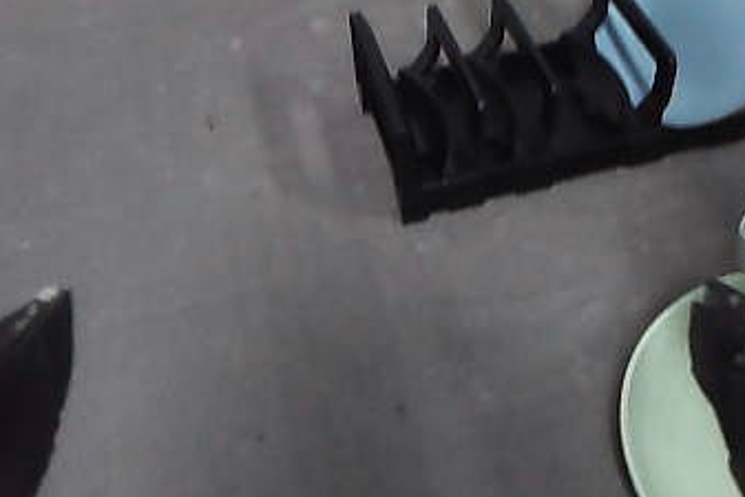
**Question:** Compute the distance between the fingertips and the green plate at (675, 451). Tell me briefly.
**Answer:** Roughly 0.396m.

